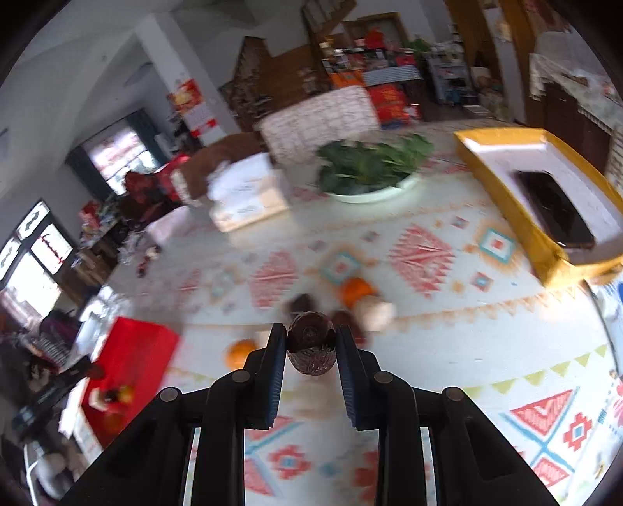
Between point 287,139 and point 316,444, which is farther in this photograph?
point 287,139

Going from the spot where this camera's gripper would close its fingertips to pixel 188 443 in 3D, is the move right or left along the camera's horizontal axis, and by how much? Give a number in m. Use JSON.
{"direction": "left", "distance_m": 0.039}

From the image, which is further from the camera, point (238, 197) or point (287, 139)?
point (287, 139)

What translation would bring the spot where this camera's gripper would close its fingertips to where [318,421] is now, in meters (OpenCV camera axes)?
(0.008, 0.089, 0.039)

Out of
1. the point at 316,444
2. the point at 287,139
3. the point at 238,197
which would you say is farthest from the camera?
the point at 287,139

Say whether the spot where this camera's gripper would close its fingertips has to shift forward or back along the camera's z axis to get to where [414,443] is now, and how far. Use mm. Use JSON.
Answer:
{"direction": "back", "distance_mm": 82}

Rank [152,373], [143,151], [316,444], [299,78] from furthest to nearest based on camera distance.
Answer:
[143,151]
[299,78]
[152,373]
[316,444]

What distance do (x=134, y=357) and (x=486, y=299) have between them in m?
0.51

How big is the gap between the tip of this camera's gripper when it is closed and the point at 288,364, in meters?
0.10

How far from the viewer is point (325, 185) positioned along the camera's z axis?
0.36m

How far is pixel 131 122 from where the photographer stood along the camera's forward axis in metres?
4.37

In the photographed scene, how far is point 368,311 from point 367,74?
2776mm

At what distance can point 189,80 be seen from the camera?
5.593 feet

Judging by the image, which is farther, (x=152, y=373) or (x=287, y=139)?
(x=287, y=139)

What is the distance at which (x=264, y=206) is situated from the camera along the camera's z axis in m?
0.41

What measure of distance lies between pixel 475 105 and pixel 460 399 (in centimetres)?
376.4

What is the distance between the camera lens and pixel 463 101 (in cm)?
222.8

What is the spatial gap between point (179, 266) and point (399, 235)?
1.420ft

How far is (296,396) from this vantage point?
192 millimetres

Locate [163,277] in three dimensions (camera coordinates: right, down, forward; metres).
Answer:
(-0.326, 0.019, 0.469)

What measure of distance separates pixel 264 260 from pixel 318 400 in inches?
8.56

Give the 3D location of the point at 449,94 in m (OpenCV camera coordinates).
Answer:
(2.083, -2.555, 2.334)

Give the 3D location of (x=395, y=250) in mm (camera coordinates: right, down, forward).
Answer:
(100, -21, 258)

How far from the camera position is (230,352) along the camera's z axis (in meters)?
0.21

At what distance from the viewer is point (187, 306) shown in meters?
0.35

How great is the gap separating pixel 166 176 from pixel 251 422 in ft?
10.23

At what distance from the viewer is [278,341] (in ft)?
0.34
